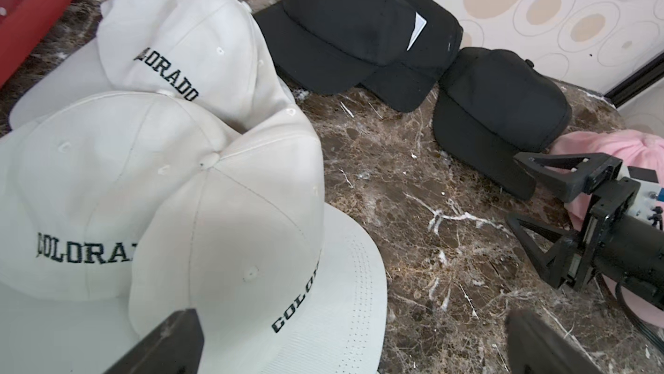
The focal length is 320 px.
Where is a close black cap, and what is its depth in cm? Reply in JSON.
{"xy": [503, 110], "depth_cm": 46.3}
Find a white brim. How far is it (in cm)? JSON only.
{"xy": [9, 353], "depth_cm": 19.3}
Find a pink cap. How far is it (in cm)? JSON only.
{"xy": [646, 151], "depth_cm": 42.5}
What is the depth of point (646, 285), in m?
0.262
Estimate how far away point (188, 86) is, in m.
0.301
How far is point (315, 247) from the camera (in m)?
0.218
